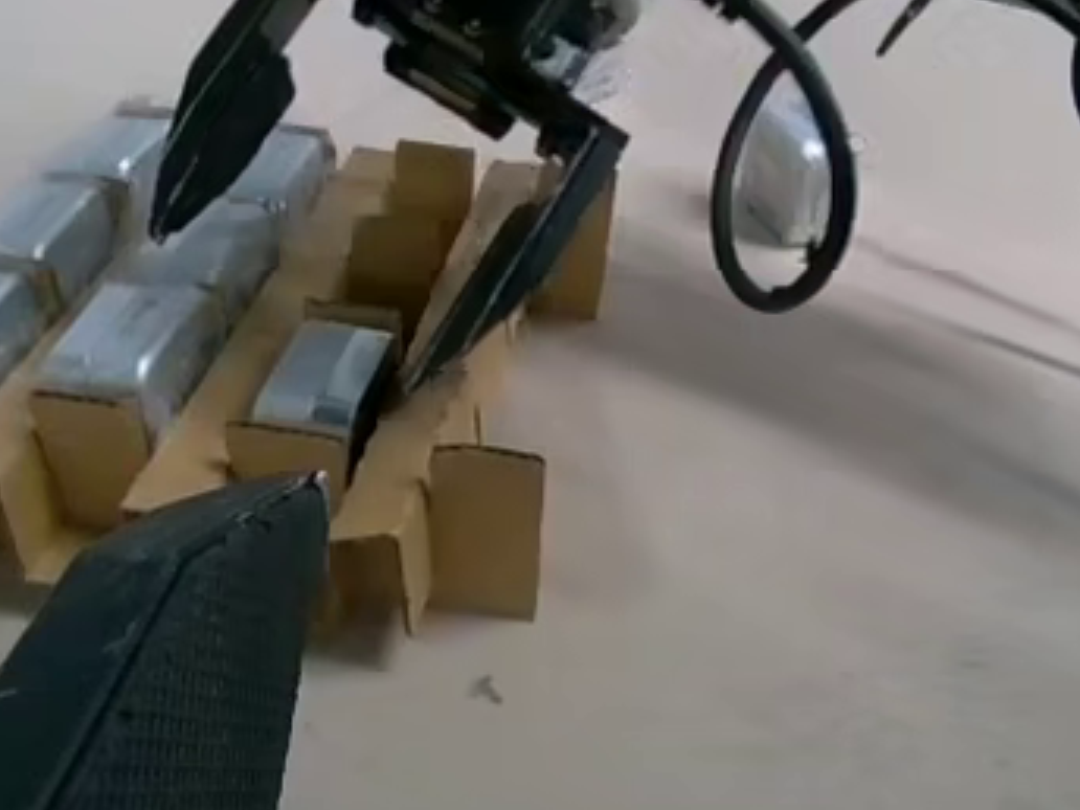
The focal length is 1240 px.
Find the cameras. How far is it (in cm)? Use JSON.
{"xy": [114, 312], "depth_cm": 28.4}
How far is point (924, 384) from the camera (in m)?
0.383
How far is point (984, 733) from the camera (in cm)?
27.6
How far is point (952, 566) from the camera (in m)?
0.318
